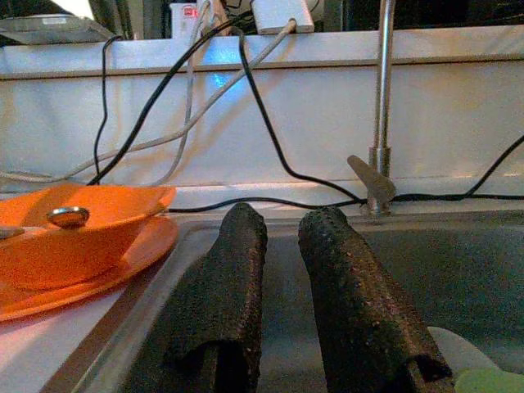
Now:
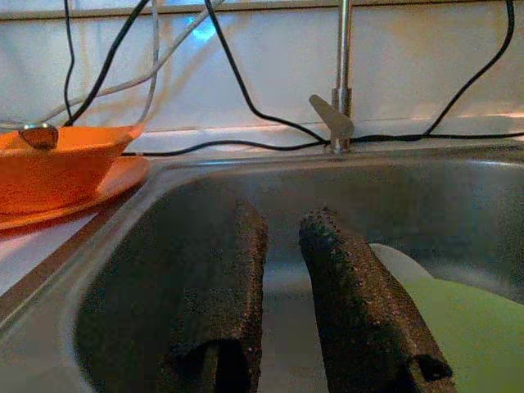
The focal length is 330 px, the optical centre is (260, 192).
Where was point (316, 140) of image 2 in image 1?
[351, 199]
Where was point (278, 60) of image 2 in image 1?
[313, 118]
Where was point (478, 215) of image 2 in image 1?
out of view
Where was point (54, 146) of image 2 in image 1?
[83, 225]
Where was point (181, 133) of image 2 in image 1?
[209, 188]
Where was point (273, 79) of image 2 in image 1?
[307, 135]
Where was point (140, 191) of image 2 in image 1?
[167, 261]
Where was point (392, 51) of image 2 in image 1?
[432, 108]
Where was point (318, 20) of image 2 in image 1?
[355, 79]
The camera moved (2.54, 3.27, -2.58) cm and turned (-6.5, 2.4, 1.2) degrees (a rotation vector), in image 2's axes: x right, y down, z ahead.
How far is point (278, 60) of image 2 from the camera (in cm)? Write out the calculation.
Match in image 1: (313, 118)
Lens distortion: small
Without the rotation = (313, 118) rotated by (6.5, -2.4, -1.2) degrees = (298, 77)
Disparity in x = 298 - 278 = 20 px
Pixels from centre = 298 - 260 = 38 px
Depth = (focal length · move right - pixels from centre · move ahead) / disparity = (330 · 2.54 - 38 · (-2.58)) / 20 = (838.2 - (-98.04)) / 20 = 936.24 / 20 = 46.8 cm
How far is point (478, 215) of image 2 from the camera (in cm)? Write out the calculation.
Match in image 1: out of view, so can't triangulate
Depth by eye ≈ 42.6 cm
